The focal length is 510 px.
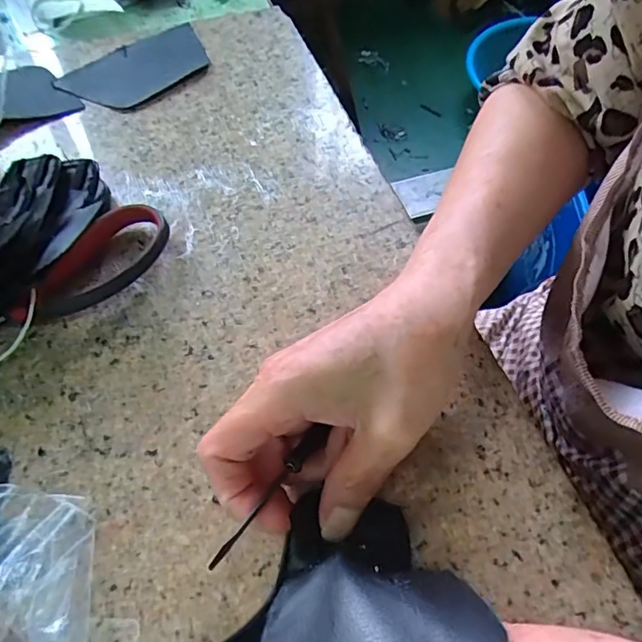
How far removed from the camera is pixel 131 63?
1.257ft

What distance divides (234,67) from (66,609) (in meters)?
0.36

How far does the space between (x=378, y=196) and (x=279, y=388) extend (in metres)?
0.18

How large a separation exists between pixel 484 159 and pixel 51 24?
0.41m

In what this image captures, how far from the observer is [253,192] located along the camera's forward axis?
1.042 feet

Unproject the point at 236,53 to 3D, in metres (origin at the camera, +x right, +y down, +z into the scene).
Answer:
(-0.065, -0.208, 0.392)

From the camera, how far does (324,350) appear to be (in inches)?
7.12

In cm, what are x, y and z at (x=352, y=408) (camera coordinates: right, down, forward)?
(1.1, 3.2, 18.3)

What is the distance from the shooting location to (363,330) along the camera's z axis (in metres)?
0.18

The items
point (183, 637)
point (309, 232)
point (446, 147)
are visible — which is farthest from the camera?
point (446, 147)

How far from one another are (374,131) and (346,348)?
1452mm

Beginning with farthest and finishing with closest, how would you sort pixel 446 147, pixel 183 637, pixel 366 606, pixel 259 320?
pixel 446 147
pixel 259 320
pixel 183 637
pixel 366 606

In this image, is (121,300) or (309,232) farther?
(309,232)

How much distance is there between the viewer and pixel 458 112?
62.56 inches

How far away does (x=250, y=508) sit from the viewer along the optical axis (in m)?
0.18

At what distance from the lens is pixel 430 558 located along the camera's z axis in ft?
0.69

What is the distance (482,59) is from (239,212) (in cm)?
151.5

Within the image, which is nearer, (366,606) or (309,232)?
(366,606)

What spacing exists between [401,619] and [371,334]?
92mm

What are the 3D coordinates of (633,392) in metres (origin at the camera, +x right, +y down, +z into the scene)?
(0.133, 0.030, 0.215)

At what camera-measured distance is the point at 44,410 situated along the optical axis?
0.24 meters

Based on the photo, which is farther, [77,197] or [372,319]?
[77,197]

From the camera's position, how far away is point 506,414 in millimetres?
242
